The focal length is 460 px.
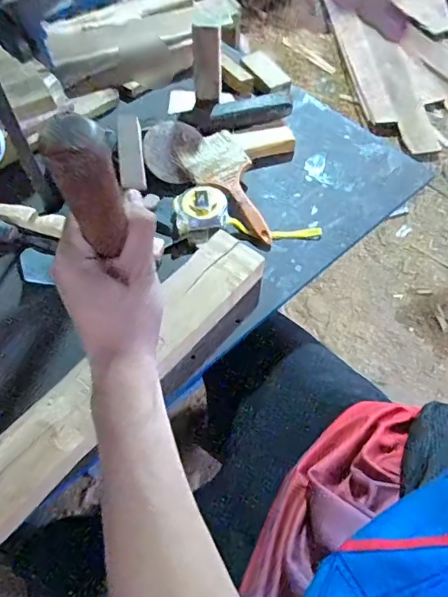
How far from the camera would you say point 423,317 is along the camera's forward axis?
1.415m

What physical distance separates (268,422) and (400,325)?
3.250ft

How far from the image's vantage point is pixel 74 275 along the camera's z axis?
0.300m

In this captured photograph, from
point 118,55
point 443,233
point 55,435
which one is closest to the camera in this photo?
point 55,435

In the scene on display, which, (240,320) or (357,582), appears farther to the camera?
(240,320)

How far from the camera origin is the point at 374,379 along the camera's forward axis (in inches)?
50.59

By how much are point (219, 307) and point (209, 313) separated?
1.4cm

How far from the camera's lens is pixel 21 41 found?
18.28 inches

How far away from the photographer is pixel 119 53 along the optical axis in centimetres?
77.7

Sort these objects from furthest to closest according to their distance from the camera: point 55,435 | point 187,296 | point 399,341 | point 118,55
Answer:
1. point 399,341
2. point 118,55
3. point 187,296
4. point 55,435

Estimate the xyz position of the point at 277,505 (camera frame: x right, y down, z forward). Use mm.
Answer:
(50, 196, 436)

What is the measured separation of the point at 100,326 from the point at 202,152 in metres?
0.413

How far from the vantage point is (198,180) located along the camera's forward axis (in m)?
0.635

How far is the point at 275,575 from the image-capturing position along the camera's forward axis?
388 millimetres

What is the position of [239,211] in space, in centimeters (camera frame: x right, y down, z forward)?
(2.1, -11.6, 61.4)

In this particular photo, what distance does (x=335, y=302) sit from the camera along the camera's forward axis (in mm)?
1437

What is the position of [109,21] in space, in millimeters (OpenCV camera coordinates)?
(-183, -443, 739)

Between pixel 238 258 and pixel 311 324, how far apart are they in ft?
2.871

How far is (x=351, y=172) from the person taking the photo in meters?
0.666

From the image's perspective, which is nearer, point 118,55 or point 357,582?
point 357,582

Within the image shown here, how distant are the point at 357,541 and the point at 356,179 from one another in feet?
1.610

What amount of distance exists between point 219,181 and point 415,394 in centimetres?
91.7

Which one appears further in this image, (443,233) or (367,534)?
(443,233)
